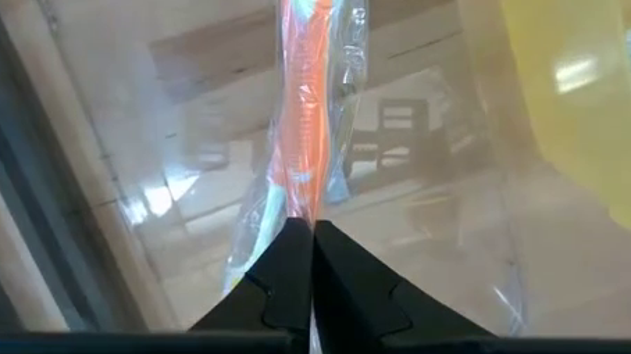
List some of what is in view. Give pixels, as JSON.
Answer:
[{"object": "orange-and-white toothbrush", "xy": [302, 96]}]

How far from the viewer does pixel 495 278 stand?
0.616 ft

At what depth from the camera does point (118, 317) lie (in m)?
0.18

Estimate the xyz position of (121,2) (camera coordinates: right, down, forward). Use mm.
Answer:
(-70, -63, 154)

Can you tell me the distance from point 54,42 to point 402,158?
137 mm

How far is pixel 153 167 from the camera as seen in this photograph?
0.553 ft

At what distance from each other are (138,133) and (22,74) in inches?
1.90

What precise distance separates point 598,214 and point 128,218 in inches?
7.19

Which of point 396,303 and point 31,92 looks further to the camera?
point 31,92

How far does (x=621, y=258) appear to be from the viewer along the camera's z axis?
18.9 centimetres

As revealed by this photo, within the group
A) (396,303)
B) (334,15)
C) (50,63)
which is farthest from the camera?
(50,63)

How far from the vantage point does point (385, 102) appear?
0.556ft

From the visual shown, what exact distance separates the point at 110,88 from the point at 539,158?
0.535 feet

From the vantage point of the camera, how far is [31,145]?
15.9 centimetres

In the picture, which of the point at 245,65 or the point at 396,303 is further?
the point at 245,65

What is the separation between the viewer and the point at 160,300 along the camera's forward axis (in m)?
0.18

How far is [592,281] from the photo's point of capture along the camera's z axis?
0.19 m

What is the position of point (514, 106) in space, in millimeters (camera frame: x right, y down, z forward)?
(72, -26, 172)
